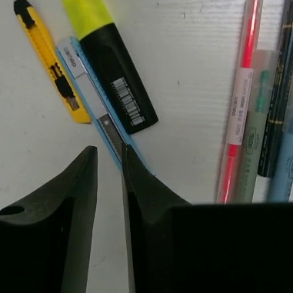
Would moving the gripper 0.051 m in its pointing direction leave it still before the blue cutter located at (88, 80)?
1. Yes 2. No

1

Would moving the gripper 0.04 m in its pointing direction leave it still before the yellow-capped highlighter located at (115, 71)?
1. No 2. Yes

2

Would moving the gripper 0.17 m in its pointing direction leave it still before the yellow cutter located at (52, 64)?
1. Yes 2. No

2

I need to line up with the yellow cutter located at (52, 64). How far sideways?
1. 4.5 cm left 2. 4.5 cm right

1

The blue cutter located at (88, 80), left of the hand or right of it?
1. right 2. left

2

